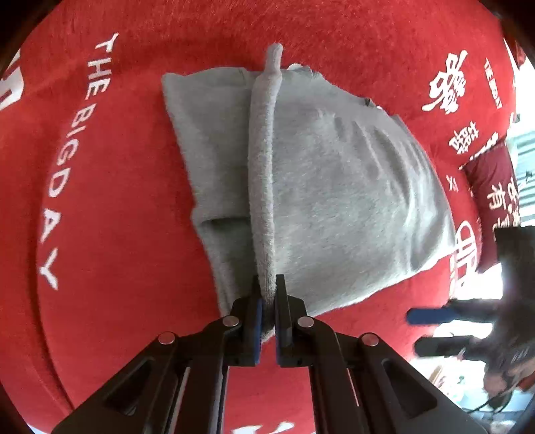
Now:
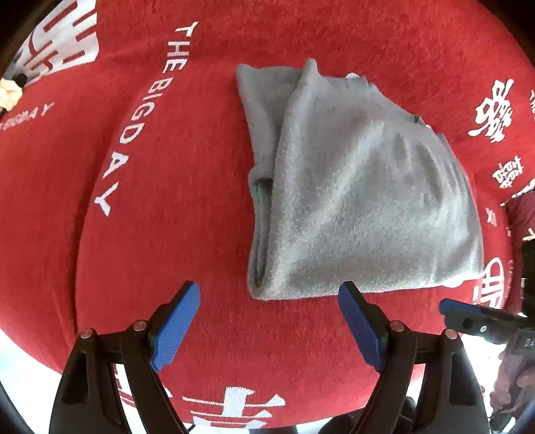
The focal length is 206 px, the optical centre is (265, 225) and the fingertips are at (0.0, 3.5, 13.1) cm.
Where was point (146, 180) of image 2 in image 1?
[82, 239]
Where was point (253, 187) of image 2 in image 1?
[199, 230]
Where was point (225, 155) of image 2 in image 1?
[161, 191]
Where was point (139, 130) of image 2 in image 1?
[66, 177]
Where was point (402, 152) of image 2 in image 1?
[361, 140]
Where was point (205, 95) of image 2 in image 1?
[130, 118]
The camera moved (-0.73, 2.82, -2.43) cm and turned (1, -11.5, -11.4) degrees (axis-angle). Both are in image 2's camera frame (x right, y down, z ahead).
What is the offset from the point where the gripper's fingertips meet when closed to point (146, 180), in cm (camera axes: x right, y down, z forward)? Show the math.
Match in image 1: (82, 239)
Lens distortion: large, but it has little effect on this depth
Without the rotation = (82, 239) rotated by (-1, 11.5, 11.4) degrees = (146, 213)
Disparity in y = 213 - 180 = 33 px
Pixels from centre = 213 - 225 = -12 px
Depth = (focal length * move down - pixels from centre * move ahead) / disparity = (206 * 2.82 - (-12) * (-2.43)) / 33 = (580.92 - 29.16) / 33 = 551.76 / 33 = 16.7 cm
Right of the camera: about -11.3 cm
Down from the camera: about -4.3 cm
Offset = (right, down, depth) - fingertips = (-11.3, -4.3, 16.7) - (0.0, 3.5, 13.1) = (-11.3, -7.8, 3.6) cm
Between the fingers? no
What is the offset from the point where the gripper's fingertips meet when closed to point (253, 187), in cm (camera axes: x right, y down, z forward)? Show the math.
Match in image 1: (199, 230)
Lens distortion: small
Without the rotation = (199, 230) rotated by (-1, 11.5, 11.4) degrees = (242, 225)
Disparity in y = 225 - 187 = 38 px
Pixels from centre = 225 - 225 = 0 px
Depth = (focal length * move down - pixels from centre * move ahead) / disparity = (206 * 2.82 - 0 * (-2.43)) / 38 = (580.92 - 0) / 38 = 580.92 / 38 = 15.3 cm
Right of the camera = (x - centre x) * depth / focal length = (253 - 265) * 15.3 / 206 = -0.9 cm
Down from the camera = (y - centre y) * depth / focal length = (187 - 225) * 15.3 / 206 = -2.8 cm
Offset = (right, down, depth) - fingertips = (-0.9, -2.8, 15.3) - (0.0, 3.5, 13.1) = (-0.9, -6.3, 2.2) cm
Between the fingers? no
